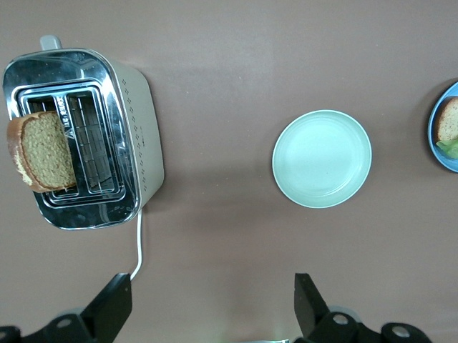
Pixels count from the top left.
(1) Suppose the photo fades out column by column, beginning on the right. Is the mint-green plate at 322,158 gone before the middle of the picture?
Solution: Yes
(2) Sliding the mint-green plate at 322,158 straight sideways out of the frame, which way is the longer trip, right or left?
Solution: Left
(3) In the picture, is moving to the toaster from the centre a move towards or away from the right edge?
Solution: Away from
